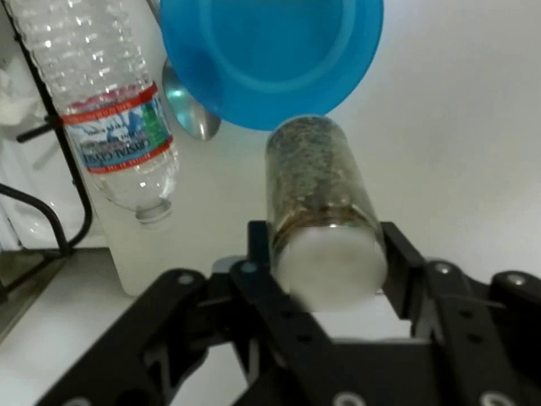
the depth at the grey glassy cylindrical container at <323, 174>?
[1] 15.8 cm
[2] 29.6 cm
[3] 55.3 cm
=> 1
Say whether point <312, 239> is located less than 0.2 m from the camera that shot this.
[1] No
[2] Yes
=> 2
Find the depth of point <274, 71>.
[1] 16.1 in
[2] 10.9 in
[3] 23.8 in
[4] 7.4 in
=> 2
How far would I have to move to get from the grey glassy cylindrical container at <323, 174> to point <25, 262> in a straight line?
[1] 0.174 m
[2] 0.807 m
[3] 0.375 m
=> 3
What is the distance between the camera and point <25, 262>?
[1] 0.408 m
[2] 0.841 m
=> 1
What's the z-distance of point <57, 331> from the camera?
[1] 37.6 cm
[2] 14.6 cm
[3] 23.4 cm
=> 1
